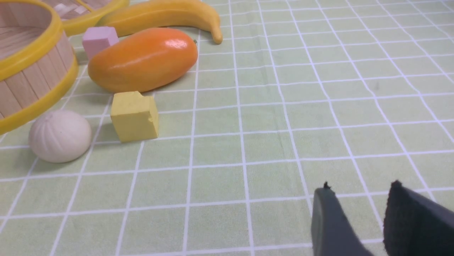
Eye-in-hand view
If the camera wanted to lean toward the basket at (38, 61), which way would it lean, right or left? left
Reading the picture downward from its upper edge, which comes last, the yellow foam cube at (134, 116) or the glossy orange mango? the yellow foam cube
If an object at the centre and the glossy orange mango were listed from right to left, would the glossy orange mango be listed before or after the centre object? after
Should the camera pan left to bring the yellow foam cube at (134, 116) to the centre of the shot? yes
